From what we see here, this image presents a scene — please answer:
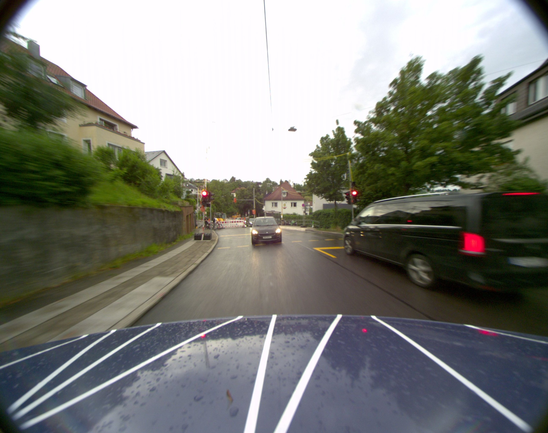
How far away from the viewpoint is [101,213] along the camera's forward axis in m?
5.50

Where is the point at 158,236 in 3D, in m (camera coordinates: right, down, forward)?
(-5.47, 0.82, 9.02)

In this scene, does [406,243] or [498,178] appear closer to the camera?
[406,243]

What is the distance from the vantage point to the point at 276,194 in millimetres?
52692

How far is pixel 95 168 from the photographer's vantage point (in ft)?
15.1

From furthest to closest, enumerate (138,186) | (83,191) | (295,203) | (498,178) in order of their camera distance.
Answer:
(295,203) → (138,186) → (498,178) → (83,191)

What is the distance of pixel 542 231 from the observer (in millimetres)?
2800

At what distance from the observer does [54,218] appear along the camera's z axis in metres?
4.21

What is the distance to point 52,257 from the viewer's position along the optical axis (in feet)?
13.5

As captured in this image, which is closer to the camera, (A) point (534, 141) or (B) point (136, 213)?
(B) point (136, 213)

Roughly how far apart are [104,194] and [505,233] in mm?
10536

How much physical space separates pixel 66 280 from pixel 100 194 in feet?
12.6

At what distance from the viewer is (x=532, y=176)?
9028mm

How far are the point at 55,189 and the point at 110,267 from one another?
2664 mm

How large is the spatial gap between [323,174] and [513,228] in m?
16.5

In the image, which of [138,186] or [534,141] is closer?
[534,141]

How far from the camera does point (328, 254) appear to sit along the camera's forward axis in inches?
302

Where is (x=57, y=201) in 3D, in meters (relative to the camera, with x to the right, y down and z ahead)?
(-4.64, -0.36, 4.09)

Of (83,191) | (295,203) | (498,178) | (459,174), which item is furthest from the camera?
(295,203)

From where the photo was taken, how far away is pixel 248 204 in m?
51.8

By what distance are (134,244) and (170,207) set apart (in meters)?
6.46

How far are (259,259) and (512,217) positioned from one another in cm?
632

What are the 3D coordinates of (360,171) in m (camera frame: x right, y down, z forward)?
(5.76, -3.14, 12.94)
